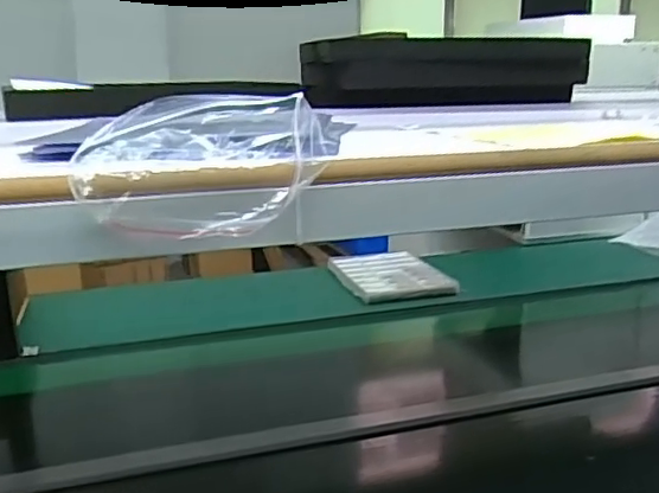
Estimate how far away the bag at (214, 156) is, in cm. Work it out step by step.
Opposite edges: (70, 164), (328, 161)
Real span ~ 17.0 cm
Apparent span = sqrt((328 - 70)**2 + (164 - 161)**2) = 258 px
Focal length ~ 690 px
Distance = focal length * real span / apparent span = 690 * 17.0 / 258 = 45.5 cm
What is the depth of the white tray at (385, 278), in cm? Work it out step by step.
Opposite edges: (327, 263), (459, 291)
Real span ~ 34.3 cm
Apparent span = sqrt((459 - 327)**2 + (291 - 263)**2) = 135 px
Distance = focal length * real span / apparent span = 690 * 34.3 / 135 = 175.3 cm
